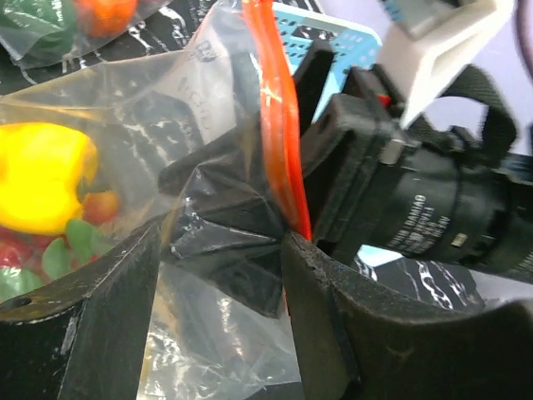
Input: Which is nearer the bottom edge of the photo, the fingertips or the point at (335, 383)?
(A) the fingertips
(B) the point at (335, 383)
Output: (B)
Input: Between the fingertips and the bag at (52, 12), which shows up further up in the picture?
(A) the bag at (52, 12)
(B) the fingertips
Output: (A)
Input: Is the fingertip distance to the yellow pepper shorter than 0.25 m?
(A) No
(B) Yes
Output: (B)
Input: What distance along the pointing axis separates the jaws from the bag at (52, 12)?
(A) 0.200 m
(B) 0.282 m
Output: (A)
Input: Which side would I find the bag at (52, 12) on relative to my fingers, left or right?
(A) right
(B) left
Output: (B)
